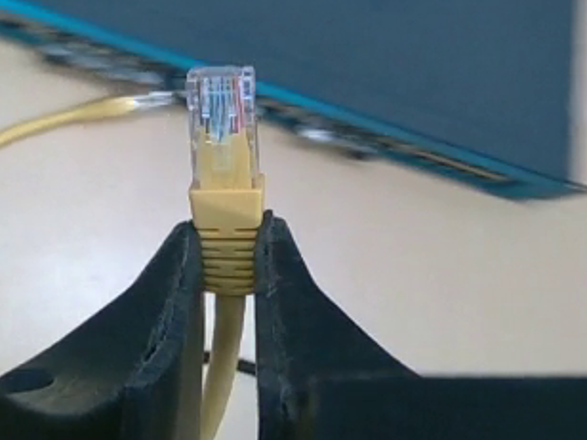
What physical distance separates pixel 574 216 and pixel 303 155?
19.1cm

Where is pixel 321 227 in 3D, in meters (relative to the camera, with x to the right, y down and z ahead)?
(0.014, 0.004, 0.399)

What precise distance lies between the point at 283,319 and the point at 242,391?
25 millimetres

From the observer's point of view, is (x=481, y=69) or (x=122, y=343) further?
(x=481, y=69)

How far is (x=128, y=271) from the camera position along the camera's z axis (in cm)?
35.2

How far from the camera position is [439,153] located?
0.389 metres

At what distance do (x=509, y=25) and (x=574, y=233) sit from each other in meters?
0.142

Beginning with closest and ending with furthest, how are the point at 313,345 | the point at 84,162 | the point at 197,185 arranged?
1. the point at 313,345
2. the point at 197,185
3. the point at 84,162

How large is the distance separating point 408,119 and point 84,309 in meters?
0.181

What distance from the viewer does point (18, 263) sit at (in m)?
0.330

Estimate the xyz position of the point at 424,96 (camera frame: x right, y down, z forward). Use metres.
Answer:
(0.067, -0.063, 0.384)

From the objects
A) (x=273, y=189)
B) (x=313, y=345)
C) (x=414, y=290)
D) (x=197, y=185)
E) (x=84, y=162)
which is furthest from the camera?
(x=414, y=290)

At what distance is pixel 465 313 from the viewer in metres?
0.435

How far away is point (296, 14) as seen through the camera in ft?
1.167

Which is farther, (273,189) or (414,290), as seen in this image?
(414,290)

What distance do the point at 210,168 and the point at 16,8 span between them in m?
0.205

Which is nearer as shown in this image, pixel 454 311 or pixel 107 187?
pixel 107 187

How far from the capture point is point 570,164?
0.423 metres

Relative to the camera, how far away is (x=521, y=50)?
0.417 metres

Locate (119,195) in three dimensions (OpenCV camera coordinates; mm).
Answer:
(-82, -12, 353)

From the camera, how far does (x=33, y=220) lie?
0.334 m

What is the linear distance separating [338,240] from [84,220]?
133 mm

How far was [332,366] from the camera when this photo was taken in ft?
0.263
